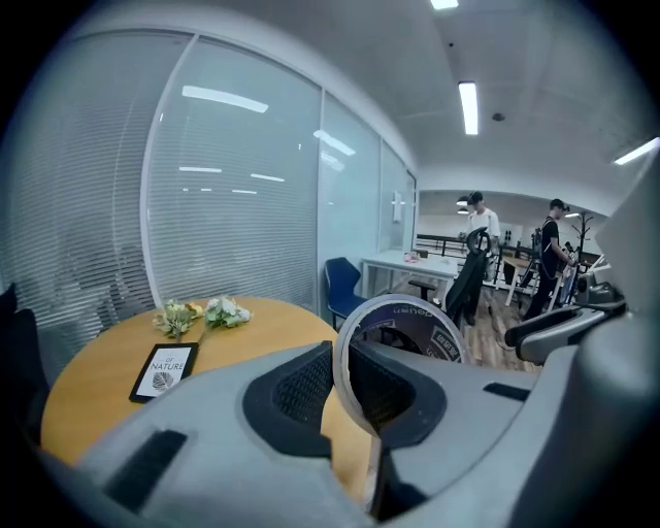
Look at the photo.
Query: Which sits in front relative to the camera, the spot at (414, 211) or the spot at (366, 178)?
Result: the spot at (366, 178)
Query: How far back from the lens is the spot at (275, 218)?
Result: around 3.1 feet
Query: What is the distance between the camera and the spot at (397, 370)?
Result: around 0.2 feet
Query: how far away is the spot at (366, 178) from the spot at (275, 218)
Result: around 4.0 feet
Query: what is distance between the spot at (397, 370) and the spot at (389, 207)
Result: around 7.9 feet
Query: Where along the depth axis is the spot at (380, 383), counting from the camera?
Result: around 0.2 feet
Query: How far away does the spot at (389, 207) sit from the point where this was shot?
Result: around 7.1 feet
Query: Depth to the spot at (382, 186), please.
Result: around 6.3 feet
